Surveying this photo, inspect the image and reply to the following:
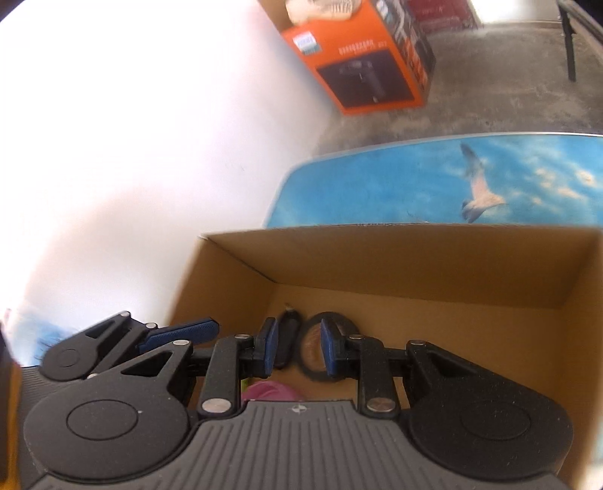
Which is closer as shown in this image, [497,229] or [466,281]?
[497,229]

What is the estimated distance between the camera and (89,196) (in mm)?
567

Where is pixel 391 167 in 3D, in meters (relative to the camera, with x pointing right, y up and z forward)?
(0.107, 0.103, 0.301)

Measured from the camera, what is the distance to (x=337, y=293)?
0.852 ft

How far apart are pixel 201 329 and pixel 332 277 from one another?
0.366ft

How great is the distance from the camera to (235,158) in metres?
0.902

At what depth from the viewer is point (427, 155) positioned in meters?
0.276

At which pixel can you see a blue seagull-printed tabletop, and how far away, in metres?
[414, 181], 0.272 metres

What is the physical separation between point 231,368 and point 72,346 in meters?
0.152

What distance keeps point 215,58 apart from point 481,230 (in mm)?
1016

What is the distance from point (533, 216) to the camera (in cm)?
17.4

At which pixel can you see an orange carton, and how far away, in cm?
[361, 56], 82.7 cm

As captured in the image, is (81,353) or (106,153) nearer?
(81,353)

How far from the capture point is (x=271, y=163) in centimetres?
101.9

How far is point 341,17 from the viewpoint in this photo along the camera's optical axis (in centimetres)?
68.1

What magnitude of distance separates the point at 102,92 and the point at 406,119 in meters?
1.057

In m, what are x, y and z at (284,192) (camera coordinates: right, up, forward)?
(-0.020, 0.093, 0.403)

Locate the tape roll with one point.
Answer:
(314, 350)

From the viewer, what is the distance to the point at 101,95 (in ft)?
1.746

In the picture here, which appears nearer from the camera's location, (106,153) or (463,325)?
(463,325)
